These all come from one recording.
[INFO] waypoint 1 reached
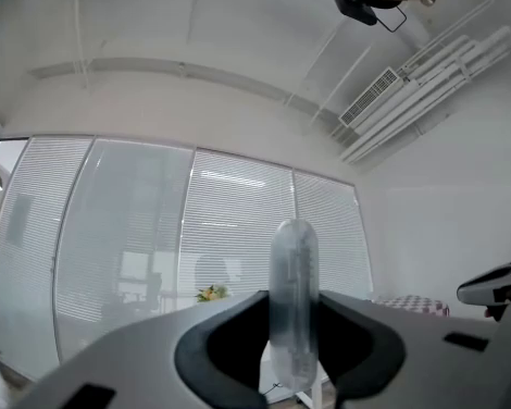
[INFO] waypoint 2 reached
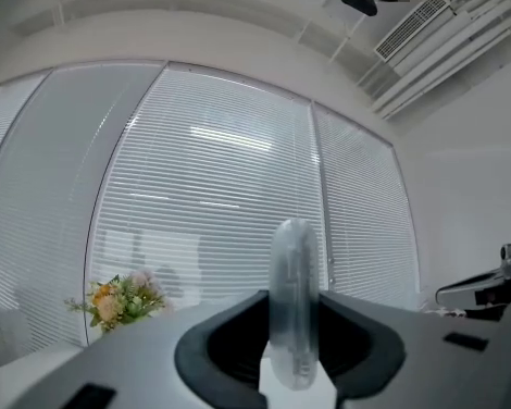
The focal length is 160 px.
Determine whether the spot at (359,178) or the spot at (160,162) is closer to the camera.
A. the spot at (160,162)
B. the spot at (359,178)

A

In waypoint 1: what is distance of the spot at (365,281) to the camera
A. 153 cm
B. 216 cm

A

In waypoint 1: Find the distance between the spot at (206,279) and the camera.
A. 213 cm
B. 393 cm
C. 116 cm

C

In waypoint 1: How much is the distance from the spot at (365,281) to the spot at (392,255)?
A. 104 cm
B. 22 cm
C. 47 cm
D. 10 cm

C

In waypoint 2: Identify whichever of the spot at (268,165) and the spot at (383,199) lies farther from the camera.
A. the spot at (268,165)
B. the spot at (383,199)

B

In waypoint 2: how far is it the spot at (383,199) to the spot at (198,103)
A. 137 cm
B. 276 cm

A

